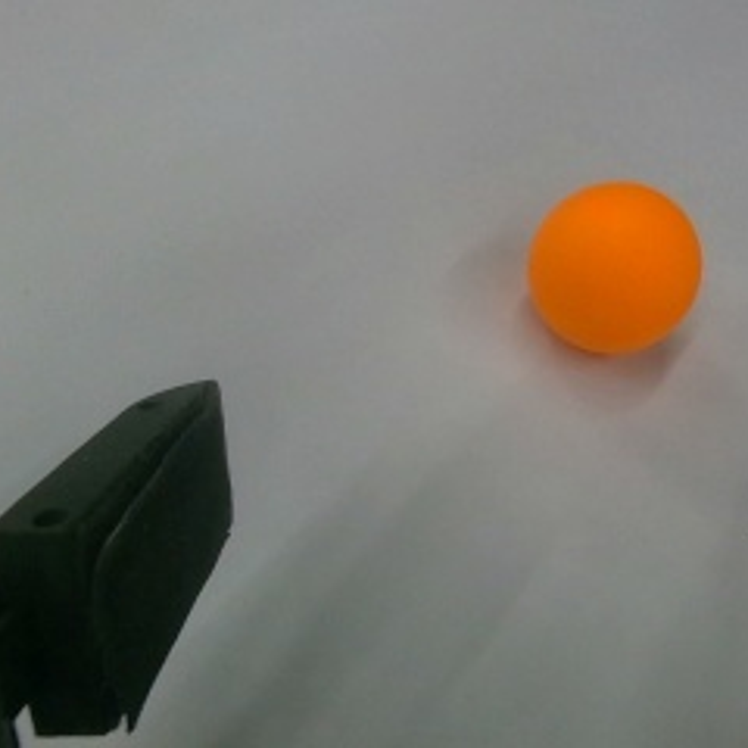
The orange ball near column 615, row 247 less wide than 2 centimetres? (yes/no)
No.

